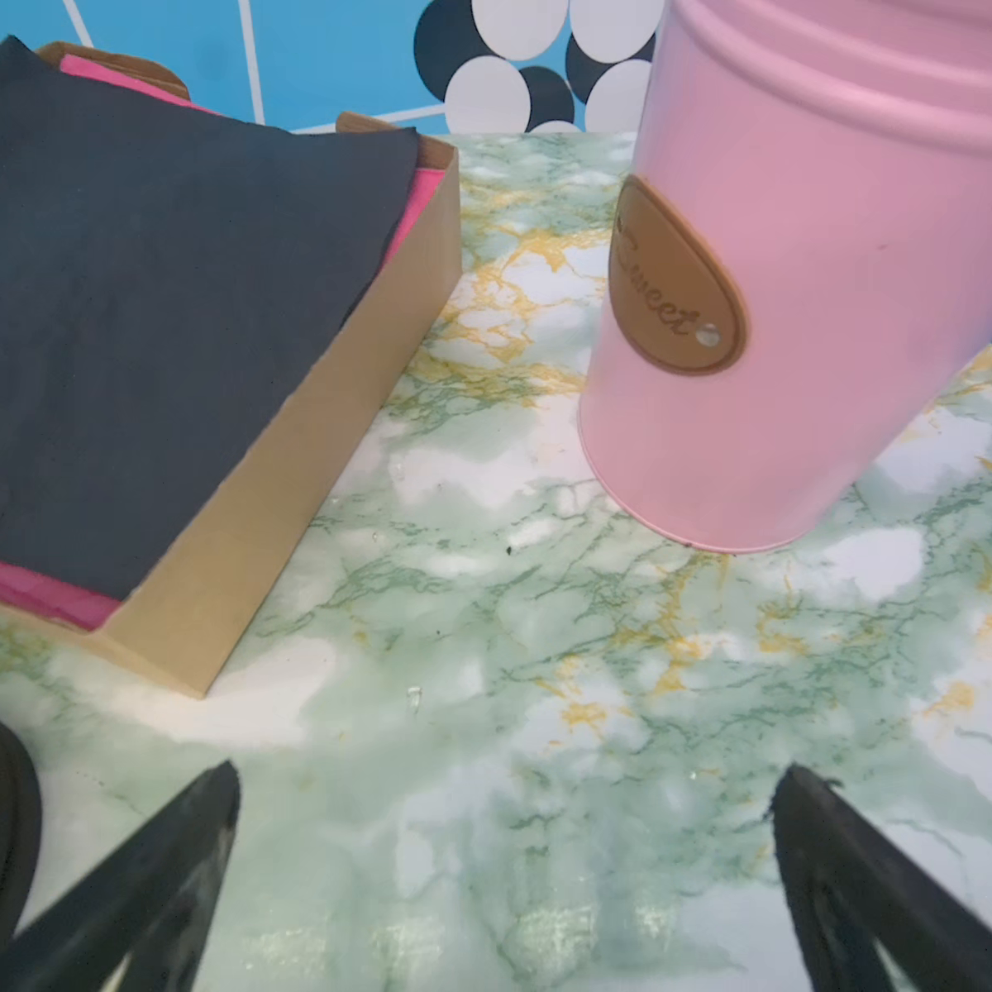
> you're the gripper. is the pink bucket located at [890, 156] less than 10 centimetres from your fingertips? Yes or no?
No
> From the tips of the fingers, how far is it to the box located at [174, 631], in centimeters? Answer in a sentence.
The distance separating the box located at [174, 631] from the fingertips is 9.7 centimetres.
